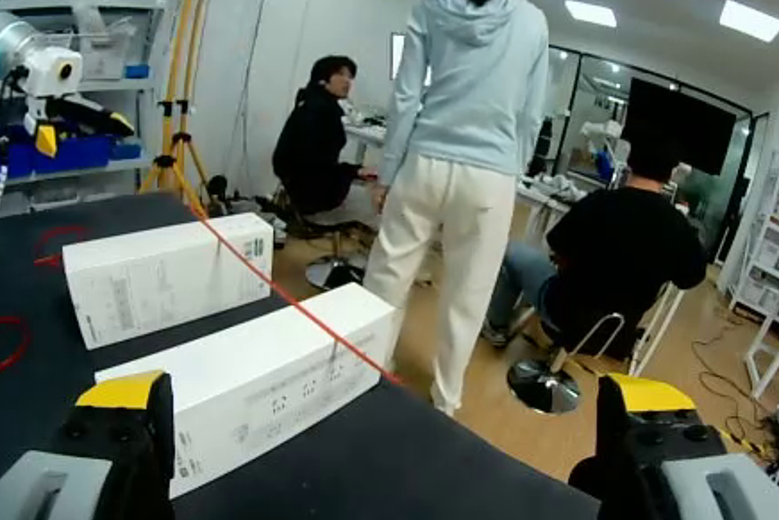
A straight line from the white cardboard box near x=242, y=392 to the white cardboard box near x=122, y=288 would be 219 mm long.
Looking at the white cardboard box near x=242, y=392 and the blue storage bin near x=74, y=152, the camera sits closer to the white cardboard box.
